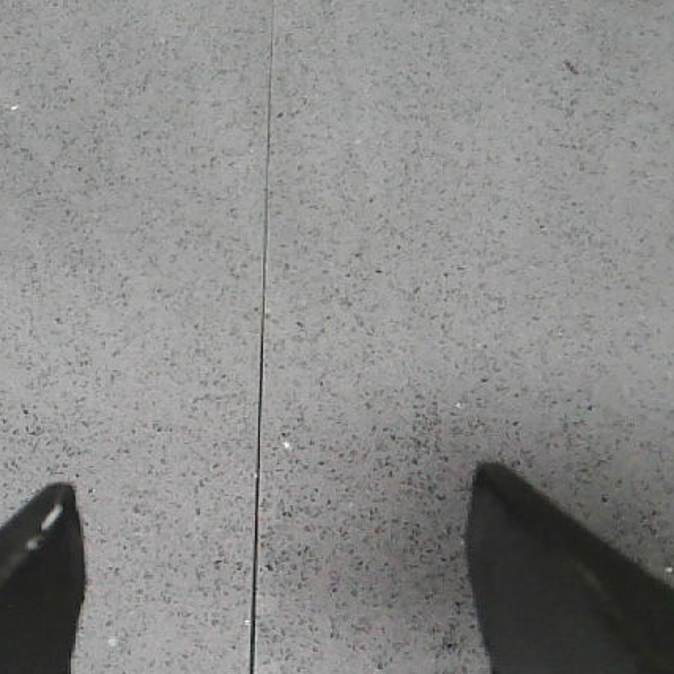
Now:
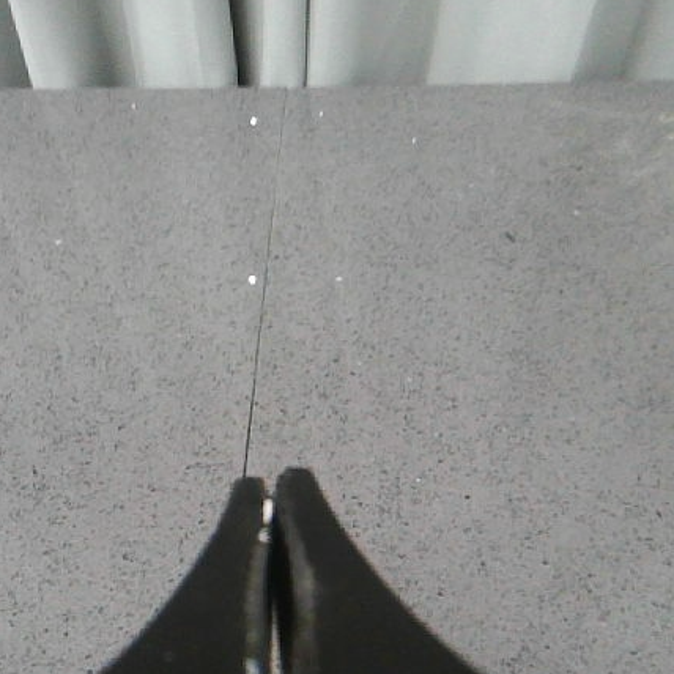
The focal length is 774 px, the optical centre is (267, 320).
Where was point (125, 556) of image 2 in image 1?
[135, 510]
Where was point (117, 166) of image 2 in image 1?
out of view
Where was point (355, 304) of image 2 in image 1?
[379, 176]
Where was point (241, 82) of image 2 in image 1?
out of view
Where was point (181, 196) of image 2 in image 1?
[157, 31]
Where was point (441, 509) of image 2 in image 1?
[486, 440]
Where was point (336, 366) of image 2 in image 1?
[359, 262]
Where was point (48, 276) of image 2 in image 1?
[8, 156]
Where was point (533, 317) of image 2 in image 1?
[597, 182]
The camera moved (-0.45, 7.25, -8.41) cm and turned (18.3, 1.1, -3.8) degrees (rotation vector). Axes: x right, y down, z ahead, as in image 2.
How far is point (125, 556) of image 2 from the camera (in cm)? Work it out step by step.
Match in image 1: (135, 510)
Lens distortion: small
With the camera's turn undone = (135, 510) rotated by (-18.3, -1.1, 3.8) degrees = (76, 795)
Shift in y = 795 - 556 = 239 px
Pixels from centre = 795 - 320 = 475 px
Depth = (focal length · move down - pixels from centre · move ahead) / shift = (774 · 7.25 - 475 · (-8.41)) / 239 = (5611.5 - (-3994.75)) / 239 = 9606.25 / 239 = 40.2 cm
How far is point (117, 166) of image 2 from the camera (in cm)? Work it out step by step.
Match in image 1: out of view, so can't triangulate
Depth ≈ 62.3 cm
